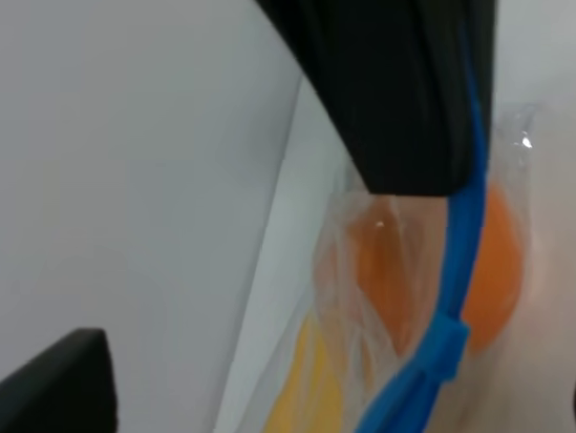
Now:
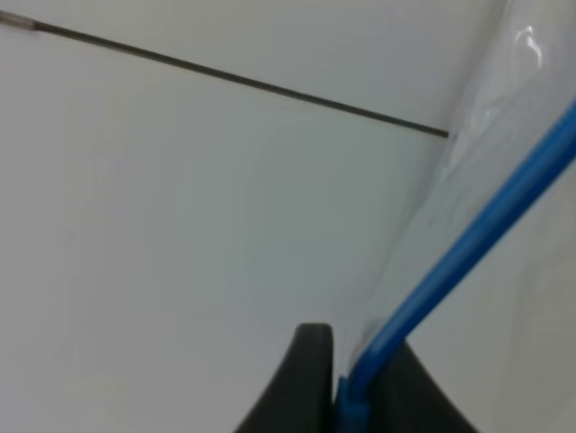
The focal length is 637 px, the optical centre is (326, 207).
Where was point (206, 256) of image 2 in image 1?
out of view
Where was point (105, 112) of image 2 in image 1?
out of view
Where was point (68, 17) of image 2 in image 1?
out of view
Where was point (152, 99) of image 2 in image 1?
out of view
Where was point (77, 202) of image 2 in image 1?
out of view
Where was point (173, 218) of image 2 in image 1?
out of view
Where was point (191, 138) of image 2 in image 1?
out of view
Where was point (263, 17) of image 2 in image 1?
out of view
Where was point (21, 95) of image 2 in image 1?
out of view
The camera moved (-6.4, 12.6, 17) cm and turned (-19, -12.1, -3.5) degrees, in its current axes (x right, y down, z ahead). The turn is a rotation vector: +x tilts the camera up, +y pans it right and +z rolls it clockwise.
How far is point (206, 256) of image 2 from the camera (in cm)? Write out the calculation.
In image 1: out of view, so can't triangulate
Estimated depth ~ 30.3 cm
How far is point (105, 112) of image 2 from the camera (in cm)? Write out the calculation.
In image 1: out of view, so can't triangulate
Estimated depth ~ 26.8 cm
